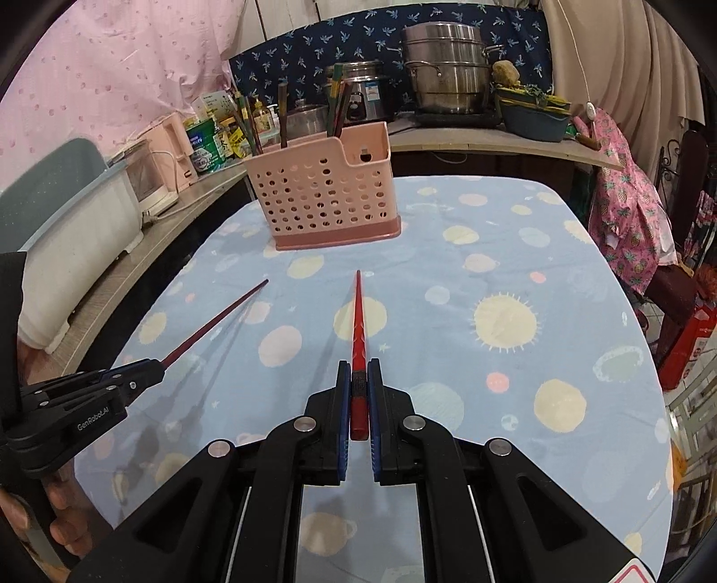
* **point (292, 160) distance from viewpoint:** 0.296 m
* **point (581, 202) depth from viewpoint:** 0.669 m
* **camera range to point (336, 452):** 0.069 m
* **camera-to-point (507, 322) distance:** 0.229 m
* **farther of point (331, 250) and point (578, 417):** Point (331, 250)
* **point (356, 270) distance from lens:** 0.323 m
